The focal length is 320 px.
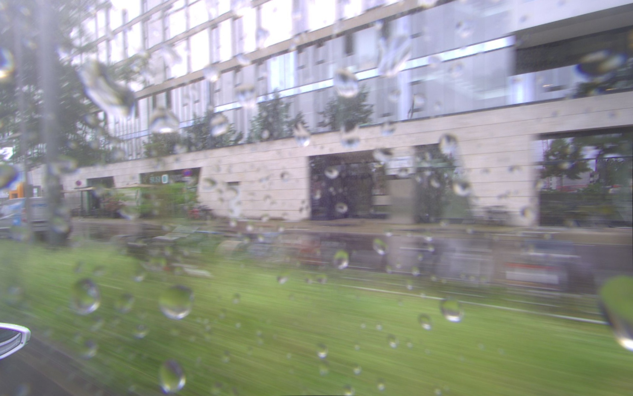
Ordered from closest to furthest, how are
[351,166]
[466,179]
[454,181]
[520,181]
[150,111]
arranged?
[150,111] → [520,181] → [466,179] → [454,181] → [351,166]

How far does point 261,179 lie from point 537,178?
14.8 meters

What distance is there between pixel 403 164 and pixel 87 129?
13.6 metres

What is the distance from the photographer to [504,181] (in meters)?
13.7

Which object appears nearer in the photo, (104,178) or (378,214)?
(378,214)

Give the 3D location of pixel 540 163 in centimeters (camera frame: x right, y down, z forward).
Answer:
(922, -160, 1334)

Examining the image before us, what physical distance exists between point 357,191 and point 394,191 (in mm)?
6641

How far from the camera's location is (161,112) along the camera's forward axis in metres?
4.44

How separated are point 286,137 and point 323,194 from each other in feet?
15.1

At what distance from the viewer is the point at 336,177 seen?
66.5ft

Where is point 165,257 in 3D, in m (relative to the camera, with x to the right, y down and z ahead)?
(-1.90, 0.64, 4.05)

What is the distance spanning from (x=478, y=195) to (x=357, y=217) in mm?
8763

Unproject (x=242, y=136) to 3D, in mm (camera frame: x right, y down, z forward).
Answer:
(-5059, -4466, 22141)

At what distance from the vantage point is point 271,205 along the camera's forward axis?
20457 mm

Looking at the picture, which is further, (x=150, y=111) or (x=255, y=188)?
(x=255, y=188)

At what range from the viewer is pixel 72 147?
11.9 m

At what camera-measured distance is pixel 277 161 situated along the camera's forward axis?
20.2 meters

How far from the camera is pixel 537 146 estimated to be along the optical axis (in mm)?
14537

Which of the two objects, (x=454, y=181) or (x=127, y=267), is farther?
(x=454, y=181)

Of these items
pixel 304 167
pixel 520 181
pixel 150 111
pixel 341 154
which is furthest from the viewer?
pixel 304 167

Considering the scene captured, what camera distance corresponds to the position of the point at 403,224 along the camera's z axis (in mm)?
15246

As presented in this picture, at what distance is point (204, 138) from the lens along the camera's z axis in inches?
1094

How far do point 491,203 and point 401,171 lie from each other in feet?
13.3
